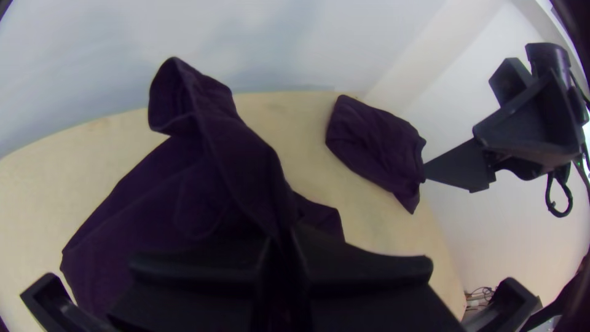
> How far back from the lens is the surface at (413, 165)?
0.382 m
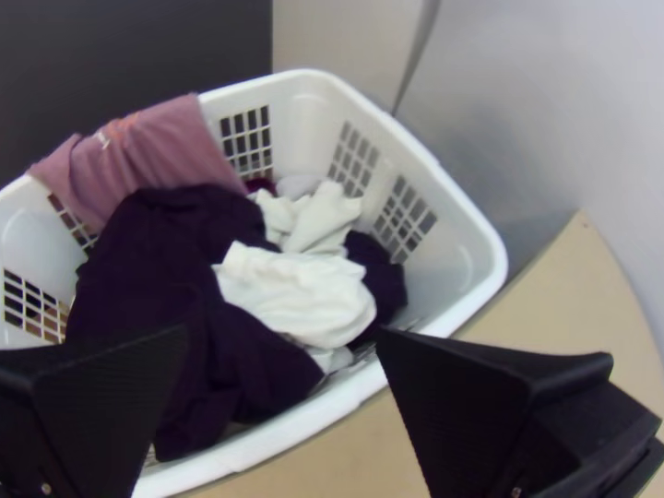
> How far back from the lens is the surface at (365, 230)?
0.486 m
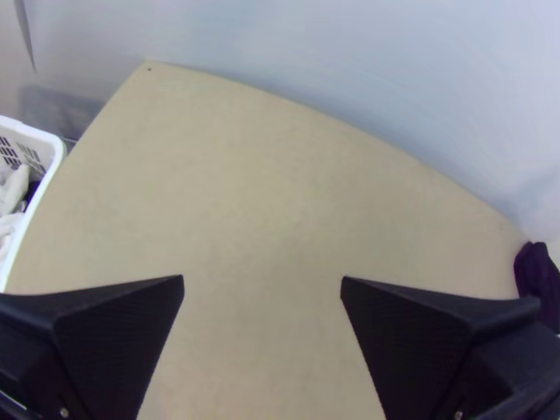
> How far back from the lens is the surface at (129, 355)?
0.060 m
